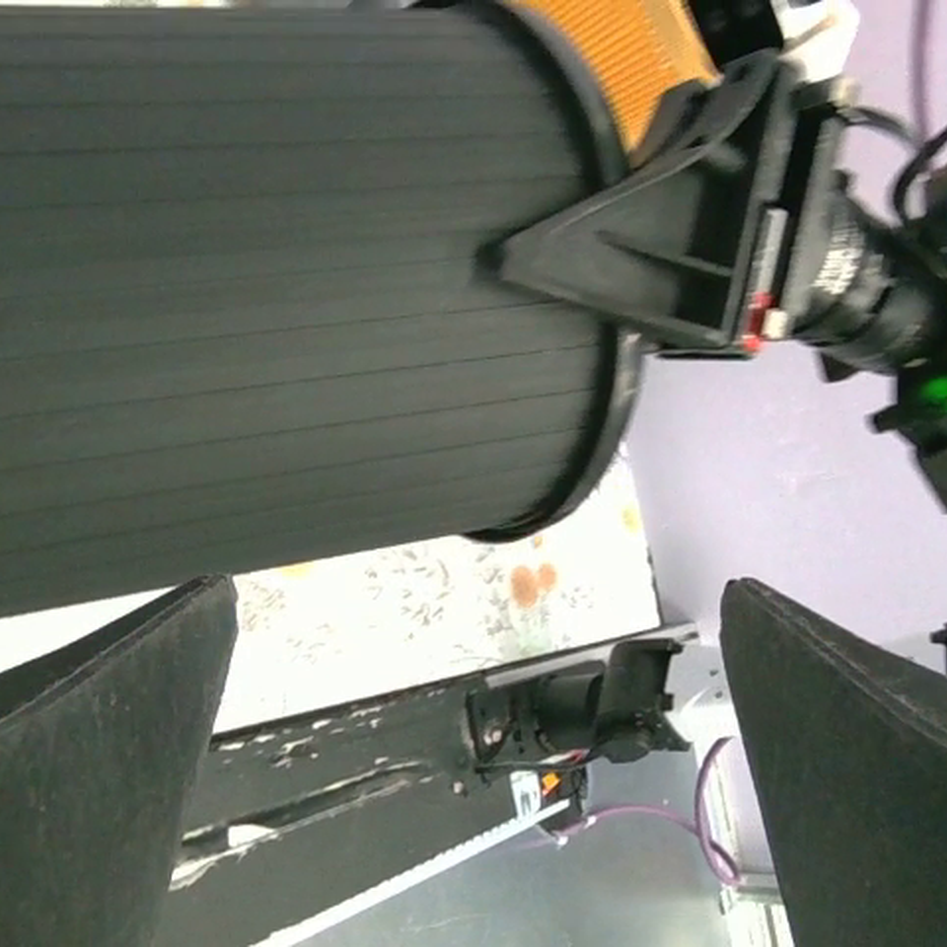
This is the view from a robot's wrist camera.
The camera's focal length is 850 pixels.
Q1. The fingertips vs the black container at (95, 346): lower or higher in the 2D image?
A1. lower

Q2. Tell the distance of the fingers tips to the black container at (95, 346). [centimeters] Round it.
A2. 14

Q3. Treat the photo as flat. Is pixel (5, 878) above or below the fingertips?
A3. below

